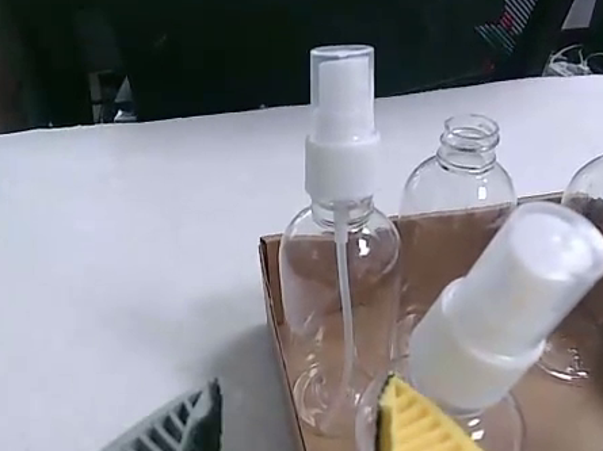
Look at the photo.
- depth reading for pixel (136, 272) (m): 0.343
- line length pixel (136, 272) to pixel (282, 156) (m): 0.146
- pixel (183, 86) distance to camera (m): 0.659
